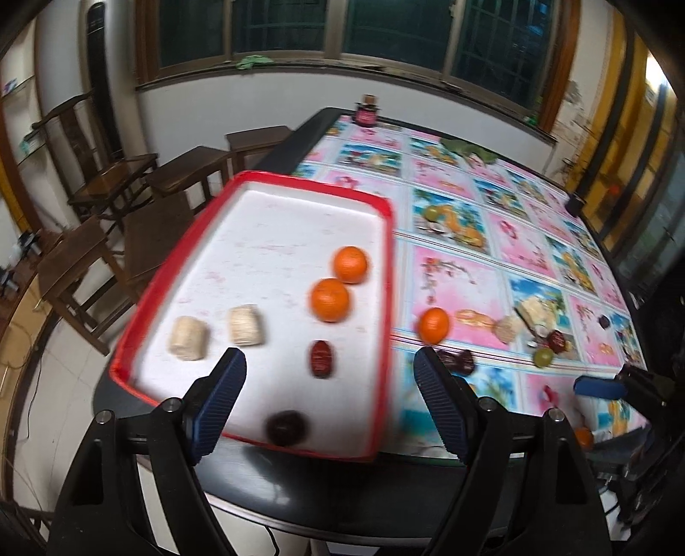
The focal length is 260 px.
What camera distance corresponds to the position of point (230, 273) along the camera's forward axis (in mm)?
251

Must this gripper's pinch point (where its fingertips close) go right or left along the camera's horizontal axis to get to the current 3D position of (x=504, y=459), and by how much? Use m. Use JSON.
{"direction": "right", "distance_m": 0.046}

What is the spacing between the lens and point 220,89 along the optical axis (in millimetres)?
1181

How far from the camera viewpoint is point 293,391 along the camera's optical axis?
0.613 feet

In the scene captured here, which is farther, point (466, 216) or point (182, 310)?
point (466, 216)

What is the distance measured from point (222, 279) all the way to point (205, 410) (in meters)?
0.19

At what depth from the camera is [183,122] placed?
4.429 feet

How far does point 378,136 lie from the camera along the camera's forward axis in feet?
1.90

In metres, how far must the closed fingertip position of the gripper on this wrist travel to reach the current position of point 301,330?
0.09

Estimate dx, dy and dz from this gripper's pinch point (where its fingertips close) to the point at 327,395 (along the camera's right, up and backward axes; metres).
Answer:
(-0.001, -0.053, -0.057)

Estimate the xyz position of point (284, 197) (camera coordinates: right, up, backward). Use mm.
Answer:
(-62, 113, -343)

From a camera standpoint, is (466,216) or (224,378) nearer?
(224,378)

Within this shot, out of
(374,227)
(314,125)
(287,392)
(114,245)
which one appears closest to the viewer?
(287,392)

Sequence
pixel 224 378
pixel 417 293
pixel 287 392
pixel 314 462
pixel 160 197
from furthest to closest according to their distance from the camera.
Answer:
pixel 160 197, pixel 417 293, pixel 287 392, pixel 314 462, pixel 224 378

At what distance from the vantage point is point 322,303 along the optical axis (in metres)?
0.21

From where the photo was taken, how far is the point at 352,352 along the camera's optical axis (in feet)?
0.70

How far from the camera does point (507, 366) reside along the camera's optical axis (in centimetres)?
22.0

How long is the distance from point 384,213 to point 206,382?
303 mm

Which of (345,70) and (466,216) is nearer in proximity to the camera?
(466,216)

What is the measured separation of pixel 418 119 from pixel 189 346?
1496mm

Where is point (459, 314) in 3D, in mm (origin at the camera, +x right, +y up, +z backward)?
(140, -37, -259)

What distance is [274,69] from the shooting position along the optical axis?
108.5 centimetres

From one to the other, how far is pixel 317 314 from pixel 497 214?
401 millimetres

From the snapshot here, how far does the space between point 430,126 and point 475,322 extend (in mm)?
1364

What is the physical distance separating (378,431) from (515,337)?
20.7cm

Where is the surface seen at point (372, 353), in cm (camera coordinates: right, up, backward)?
(3.6, -6.2, -21.5)

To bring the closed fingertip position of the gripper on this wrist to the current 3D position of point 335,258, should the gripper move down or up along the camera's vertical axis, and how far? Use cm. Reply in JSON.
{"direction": "up", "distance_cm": 5.5}
